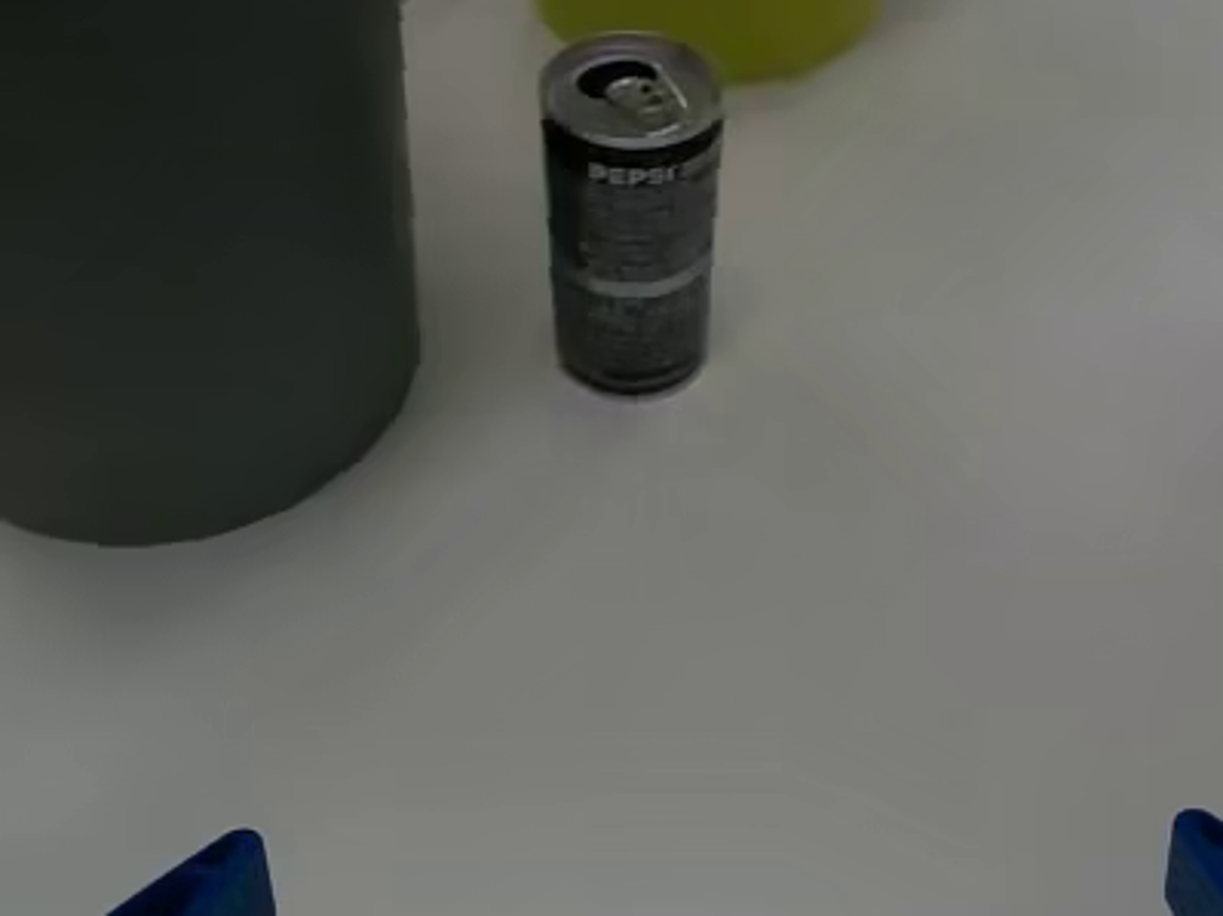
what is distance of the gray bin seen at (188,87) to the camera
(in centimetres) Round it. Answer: Around 25 cm
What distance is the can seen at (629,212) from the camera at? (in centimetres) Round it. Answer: Around 34 cm
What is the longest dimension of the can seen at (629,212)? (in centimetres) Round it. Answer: Around 11 cm
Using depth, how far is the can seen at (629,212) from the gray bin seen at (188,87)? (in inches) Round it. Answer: Around 5 in
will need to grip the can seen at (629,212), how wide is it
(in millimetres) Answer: Around 50 mm
